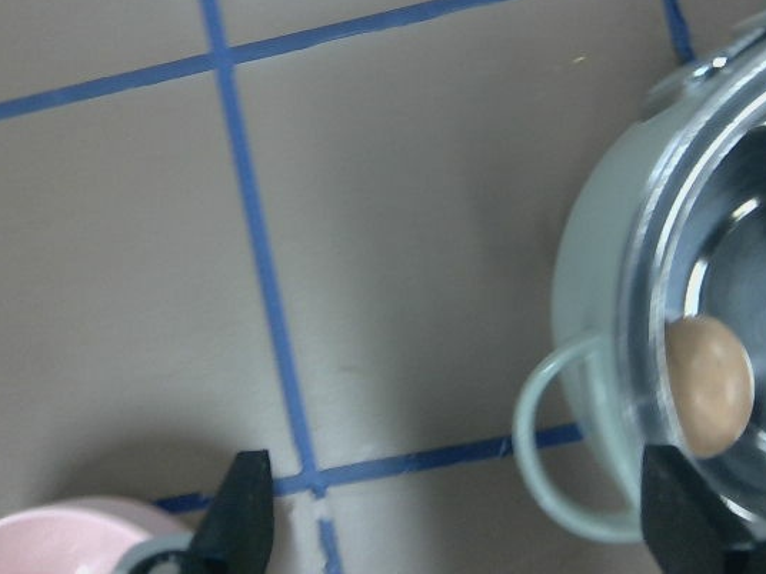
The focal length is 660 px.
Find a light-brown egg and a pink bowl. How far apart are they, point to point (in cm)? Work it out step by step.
Light-brown egg: pixel (709, 370), depth ≈ 26.9 cm
Pink bowl: pixel (77, 537), depth ≈ 35.0 cm
Difference across the image ≈ 31.6 cm
Depth difference = 35.0 − 26.9 = 8.1 cm
Distance = √(difference across the image² + depth difference²) = √(31.6² + 8.1²) = 32.6 cm
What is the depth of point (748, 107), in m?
0.224
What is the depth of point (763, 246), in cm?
30.0
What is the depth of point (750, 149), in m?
0.291
